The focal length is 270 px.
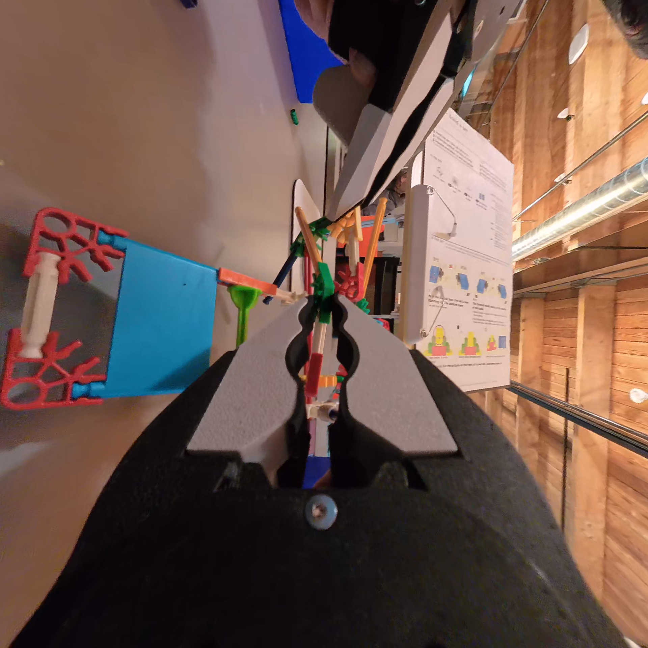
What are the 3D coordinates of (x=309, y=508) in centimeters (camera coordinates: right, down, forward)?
(-0.3, 3.4, 5.0)

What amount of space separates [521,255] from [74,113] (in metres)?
4.365

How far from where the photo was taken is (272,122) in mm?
286

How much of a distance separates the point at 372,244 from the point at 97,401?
0.175 metres

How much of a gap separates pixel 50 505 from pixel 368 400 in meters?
0.126

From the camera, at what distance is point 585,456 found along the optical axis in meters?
2.942

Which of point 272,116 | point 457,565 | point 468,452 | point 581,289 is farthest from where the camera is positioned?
point 581,289

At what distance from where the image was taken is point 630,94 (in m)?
2.804

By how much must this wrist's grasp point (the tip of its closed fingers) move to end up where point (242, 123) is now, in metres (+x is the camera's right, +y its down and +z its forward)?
(-0.069, -0.152, 0.074)

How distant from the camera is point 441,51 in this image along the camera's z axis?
0.427 feet

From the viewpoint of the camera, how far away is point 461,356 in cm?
43.5

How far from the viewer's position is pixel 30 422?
0.312 feet

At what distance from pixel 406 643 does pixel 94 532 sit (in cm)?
5.5

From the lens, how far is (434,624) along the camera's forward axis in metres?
0.038

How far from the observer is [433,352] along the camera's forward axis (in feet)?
1.303

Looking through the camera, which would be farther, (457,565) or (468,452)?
(468,452)

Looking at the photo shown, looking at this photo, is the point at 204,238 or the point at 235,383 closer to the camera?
the point at 235,383

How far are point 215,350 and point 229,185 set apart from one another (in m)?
0.129

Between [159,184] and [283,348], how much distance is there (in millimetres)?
122

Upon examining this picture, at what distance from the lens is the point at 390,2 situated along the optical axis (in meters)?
0.115

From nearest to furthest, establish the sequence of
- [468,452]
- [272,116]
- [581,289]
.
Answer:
[468,452] → [272,116] → [581,289]

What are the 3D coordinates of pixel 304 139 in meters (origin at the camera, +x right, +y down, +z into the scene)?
(-0.029, -0.273, 0.403)

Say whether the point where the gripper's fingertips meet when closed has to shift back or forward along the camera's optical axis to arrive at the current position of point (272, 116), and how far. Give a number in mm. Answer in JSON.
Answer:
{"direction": "forward", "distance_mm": 133}

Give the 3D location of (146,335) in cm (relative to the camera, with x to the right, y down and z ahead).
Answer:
(-6.7, 0.4, 10.2)

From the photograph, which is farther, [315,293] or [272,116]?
[272,116]

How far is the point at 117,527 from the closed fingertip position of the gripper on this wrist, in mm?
121

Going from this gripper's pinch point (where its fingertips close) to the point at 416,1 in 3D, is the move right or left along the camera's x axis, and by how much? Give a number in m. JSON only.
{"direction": "right", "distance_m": 0.036}
